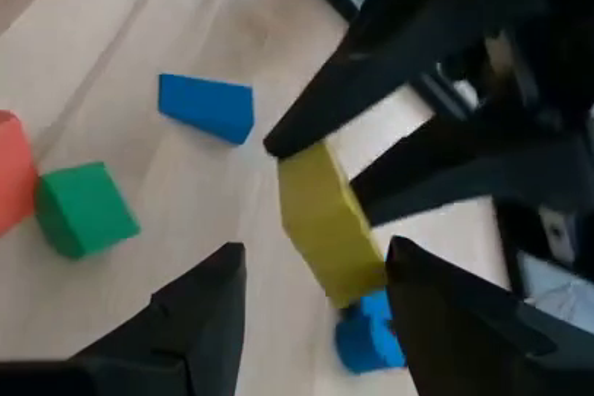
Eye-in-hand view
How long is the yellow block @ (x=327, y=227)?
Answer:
roughly 4.0 centimetres
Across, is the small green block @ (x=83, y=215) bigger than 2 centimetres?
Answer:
yes
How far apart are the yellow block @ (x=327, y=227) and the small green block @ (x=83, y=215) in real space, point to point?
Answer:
roughly 13.2 centimetres
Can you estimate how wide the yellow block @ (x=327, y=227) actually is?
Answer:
roughly 1.7 centimetres
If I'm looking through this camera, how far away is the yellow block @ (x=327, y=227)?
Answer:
roughly 10.4 centimetres
